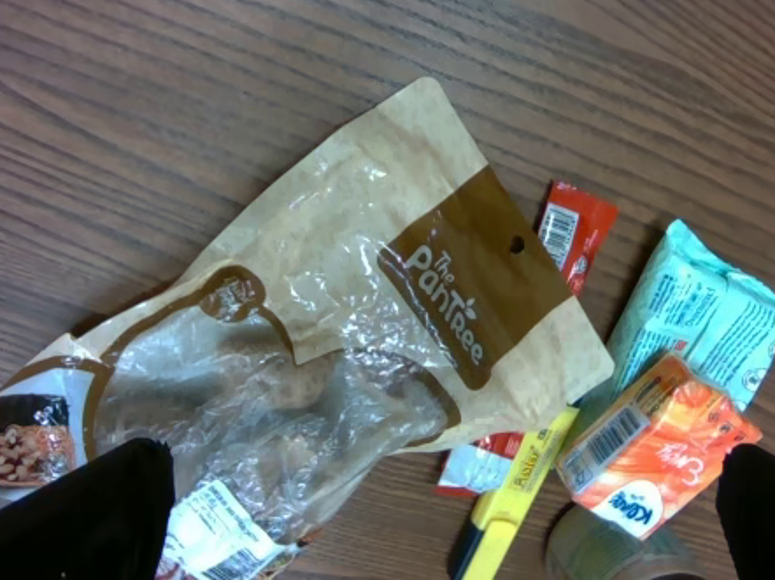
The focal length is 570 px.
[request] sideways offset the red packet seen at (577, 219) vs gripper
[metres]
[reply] For the fingers to line up with the red packet seen at (577, 219), the hand should shift 0.055 metres right.
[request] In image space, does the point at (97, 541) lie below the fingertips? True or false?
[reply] True.
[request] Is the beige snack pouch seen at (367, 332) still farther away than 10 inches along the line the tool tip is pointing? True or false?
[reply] false
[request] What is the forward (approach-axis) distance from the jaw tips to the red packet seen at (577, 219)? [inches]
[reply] The remaining forward travel before the fingers are even with the red packet seen at (577, 219) is 6.3 inches.
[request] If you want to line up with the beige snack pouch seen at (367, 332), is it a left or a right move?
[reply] From the hand's current position, the beige snack pouch seen at (367, 332) is to the left.
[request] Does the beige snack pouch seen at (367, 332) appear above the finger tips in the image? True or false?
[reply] True.
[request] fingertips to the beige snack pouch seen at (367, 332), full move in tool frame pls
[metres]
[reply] Using the gripper's own axes, the move from the fingertips to the beige snack pouch seen at (367, 332) is 0.032 metres left, 0.045 metres down and 0.117 metres forward.
